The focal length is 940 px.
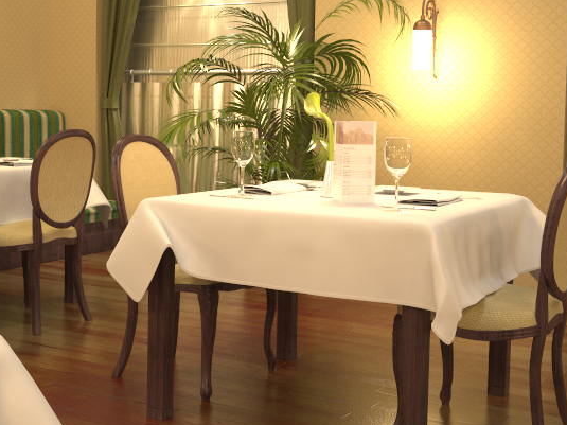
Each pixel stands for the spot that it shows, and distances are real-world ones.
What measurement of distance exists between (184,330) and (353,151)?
5.67ft

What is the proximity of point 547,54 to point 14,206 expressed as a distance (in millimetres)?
3165

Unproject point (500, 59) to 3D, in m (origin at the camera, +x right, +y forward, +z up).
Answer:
(1.31, 5.68, 0.92)

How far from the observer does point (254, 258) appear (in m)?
2.94

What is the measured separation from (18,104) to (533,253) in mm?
4781

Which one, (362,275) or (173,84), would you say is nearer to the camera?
(362,275)

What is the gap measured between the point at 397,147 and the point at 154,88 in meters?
4.54

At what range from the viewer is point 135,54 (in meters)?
7.25

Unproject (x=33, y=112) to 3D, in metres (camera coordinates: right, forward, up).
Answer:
(-1.89, 7.04, 0.75)

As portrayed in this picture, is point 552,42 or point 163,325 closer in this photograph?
point 163,325

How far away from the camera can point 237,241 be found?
295 centimetres

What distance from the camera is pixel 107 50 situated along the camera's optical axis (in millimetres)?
7104

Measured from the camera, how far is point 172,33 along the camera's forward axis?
23.2ft

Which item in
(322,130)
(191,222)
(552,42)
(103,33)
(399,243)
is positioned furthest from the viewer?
(103,33)

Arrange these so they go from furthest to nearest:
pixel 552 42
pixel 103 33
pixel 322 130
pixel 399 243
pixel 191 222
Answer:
pixel 103 33 > pixel 322 130 > pixel 552 42 > pixel 191 222 > pixel 399 243

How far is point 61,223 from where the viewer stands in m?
4.44

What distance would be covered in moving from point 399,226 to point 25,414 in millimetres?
1680

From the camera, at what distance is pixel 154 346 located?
127 inches

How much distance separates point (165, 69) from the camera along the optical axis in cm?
713

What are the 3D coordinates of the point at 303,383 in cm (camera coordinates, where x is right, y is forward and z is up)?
(8, 371, -66)

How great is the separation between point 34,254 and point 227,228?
5.58ft

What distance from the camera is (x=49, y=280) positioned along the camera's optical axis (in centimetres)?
571

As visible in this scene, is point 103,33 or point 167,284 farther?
point 103,33
